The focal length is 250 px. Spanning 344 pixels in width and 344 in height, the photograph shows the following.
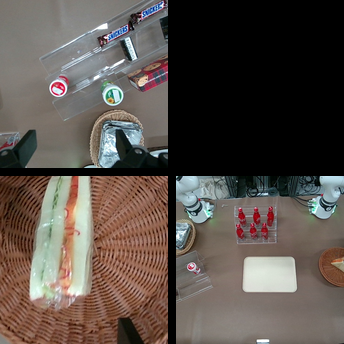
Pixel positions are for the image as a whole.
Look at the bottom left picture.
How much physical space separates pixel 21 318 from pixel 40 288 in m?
0.14

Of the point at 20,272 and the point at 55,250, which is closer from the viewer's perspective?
the point at 55,250

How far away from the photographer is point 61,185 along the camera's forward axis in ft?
0.89

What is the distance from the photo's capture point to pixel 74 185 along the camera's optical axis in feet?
0.87

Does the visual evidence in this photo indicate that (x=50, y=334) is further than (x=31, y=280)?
Yes

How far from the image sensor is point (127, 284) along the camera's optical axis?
32.1cm

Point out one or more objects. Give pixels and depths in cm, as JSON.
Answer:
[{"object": "basket", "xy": [159, 244], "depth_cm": 30.5}]

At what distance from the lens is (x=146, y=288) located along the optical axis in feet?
1.06

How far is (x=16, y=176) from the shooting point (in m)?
0.29

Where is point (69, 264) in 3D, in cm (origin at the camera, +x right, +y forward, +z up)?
(-1.3, 21.9, -0.4)

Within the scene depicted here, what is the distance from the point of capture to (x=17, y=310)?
335mm

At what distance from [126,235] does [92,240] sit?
49 mm

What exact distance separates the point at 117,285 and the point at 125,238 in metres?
0.06

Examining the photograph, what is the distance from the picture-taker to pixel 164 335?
290 millimetres

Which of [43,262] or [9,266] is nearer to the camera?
[43,262]

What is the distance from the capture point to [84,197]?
25.4 centimetres

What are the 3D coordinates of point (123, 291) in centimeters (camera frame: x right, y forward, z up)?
(5.0, 32.5, -4.0)

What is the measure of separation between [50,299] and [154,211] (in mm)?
164
